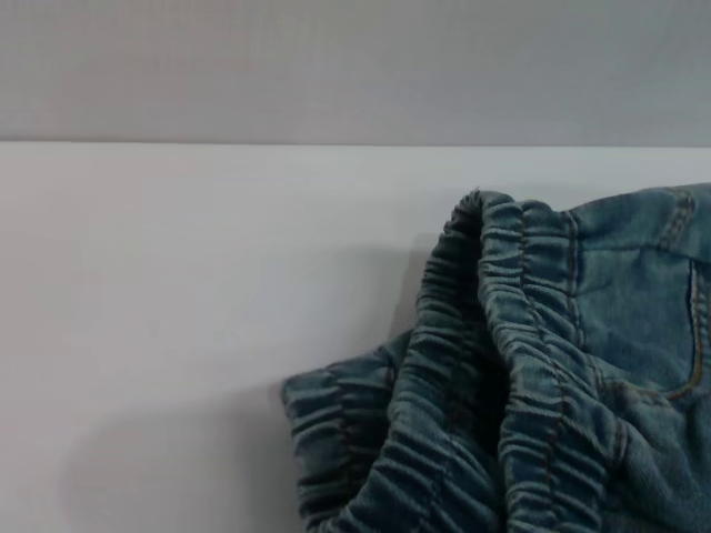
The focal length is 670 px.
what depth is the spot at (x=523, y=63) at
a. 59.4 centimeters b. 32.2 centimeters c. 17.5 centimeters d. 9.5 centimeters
b
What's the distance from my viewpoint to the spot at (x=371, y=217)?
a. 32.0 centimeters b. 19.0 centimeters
a
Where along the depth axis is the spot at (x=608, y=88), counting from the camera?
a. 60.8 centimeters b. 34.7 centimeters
b
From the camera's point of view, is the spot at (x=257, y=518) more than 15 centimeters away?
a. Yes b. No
a
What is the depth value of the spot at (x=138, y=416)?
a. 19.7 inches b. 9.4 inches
b
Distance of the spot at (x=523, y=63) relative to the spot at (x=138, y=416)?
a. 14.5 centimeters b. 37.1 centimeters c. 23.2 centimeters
c
